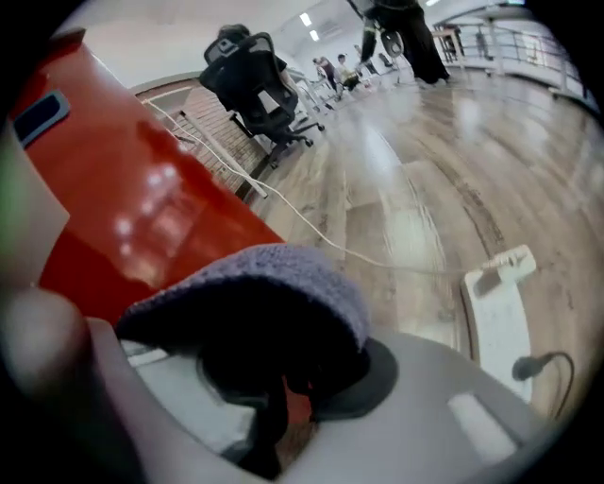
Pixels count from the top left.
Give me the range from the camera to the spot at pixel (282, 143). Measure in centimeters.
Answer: around 125.1 cm
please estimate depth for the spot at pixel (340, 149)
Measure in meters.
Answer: around 0.685 m
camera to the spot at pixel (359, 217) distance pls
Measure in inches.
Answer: around 14.4 in
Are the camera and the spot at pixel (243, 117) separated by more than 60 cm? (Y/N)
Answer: Y
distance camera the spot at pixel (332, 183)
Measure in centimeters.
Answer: around 53.0 cm
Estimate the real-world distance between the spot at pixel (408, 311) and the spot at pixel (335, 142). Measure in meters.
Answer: around 0.957 m
